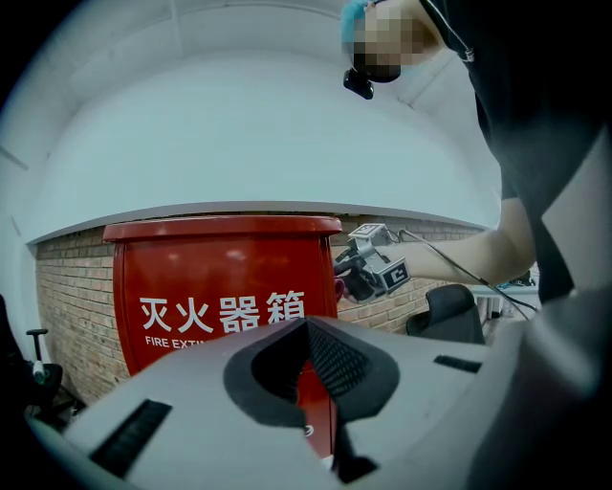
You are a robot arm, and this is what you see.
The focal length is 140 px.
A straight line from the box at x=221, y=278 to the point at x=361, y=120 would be 101.8 cm long.
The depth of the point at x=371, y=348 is 6.0 cm.
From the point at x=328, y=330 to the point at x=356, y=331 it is 1.8 cm.
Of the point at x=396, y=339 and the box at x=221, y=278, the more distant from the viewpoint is the box at x=221, y=278.
